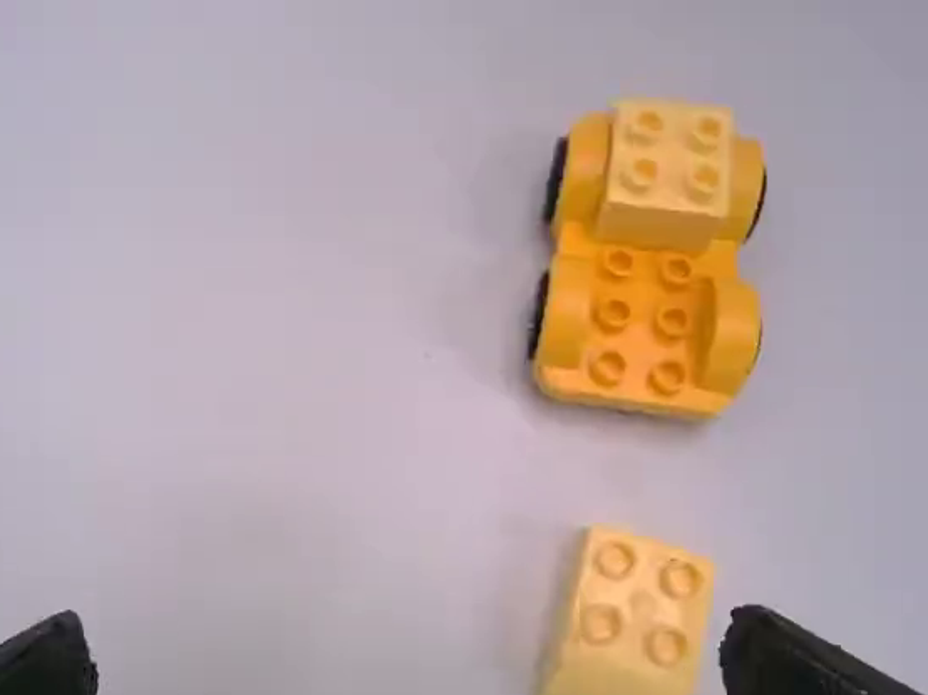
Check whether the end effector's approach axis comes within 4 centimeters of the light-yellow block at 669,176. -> No.
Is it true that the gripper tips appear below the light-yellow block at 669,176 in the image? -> Yes.
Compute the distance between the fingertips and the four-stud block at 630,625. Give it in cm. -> 8.1 centimeters.
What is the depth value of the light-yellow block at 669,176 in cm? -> 17.3 centimeters.
